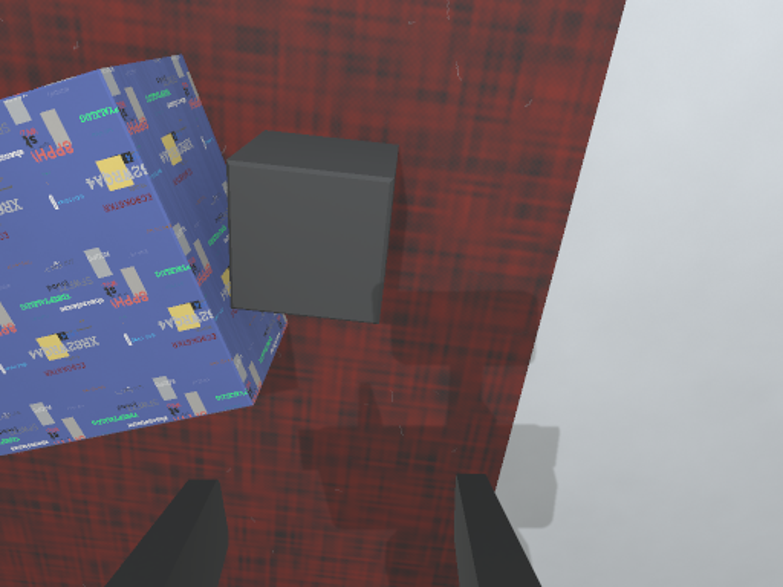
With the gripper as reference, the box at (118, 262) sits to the left.
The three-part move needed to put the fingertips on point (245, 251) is 4.3 cm left, 0.6 cm up and 12.0 cm forward.
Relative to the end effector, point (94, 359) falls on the left.
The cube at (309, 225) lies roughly 12.1 cm from the fingertips.
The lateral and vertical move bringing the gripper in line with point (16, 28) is 14.2 cm left and 8.1 cm up.
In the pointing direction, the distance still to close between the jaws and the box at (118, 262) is 11.1 cm.
